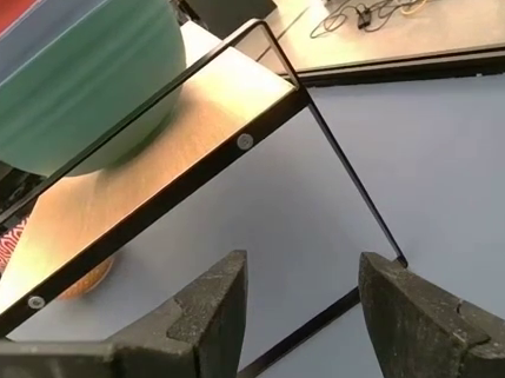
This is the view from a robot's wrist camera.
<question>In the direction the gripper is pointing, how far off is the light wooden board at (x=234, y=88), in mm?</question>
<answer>Depth-wise, along the approach, the light wooden board at (x=234, y=88) lies in front of the fingers by 143 mm.</answer>
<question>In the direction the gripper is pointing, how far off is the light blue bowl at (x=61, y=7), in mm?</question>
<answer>Depth-wise, along the approach, the light blue bowl at (x=61, y=7) lies in front of the fingers by 97 mm.</answer>
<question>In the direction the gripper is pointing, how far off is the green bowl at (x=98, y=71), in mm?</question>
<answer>Depth-wise, along the approach, the green bowl at (x=98, y=71) lies in front of the fingers by 103 mm.</answer>
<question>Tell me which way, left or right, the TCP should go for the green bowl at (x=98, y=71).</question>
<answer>In the photo, the green bowl at (x=98, y=71) is found to the left of the gripper.</answer>
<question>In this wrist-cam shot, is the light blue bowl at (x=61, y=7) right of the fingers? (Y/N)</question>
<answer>N</answer>
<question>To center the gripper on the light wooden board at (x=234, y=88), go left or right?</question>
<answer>To center on the light wooden board at (x=234, y=88), the arm must translate left.</answer>
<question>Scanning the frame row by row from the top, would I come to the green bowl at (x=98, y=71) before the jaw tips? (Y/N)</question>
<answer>Y.</answer>
